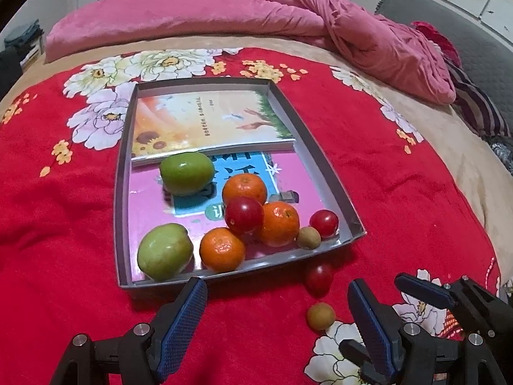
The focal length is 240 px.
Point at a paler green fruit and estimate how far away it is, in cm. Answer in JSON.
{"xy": [185, 172], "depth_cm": 20.3}
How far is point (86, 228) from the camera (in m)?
0.18
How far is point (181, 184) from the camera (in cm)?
20.5
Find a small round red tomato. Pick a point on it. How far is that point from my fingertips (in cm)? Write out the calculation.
Where the fingertips would meet: at (279, 280), depth ≈ 13.1 cm
Small round red tomato: at (242, 211), depth ≈ 18.2 cm
Forward = object depth − fingertip depth = 18.2 − 13.1 = 5.1 cm
Right of the fingertips ≈ -2.8 cm
Down from the fingertips ≈ -4.0 cm
Distance = √(forward² + right² + down²) = √(5.1² + (-2.8)² + (-4.0)²) = 7.1 cm
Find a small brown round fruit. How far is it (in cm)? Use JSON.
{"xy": [321, 315], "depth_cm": 19.3}
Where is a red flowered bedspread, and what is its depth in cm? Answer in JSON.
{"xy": [257, 382], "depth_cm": 16.0}
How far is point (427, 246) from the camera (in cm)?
27.7
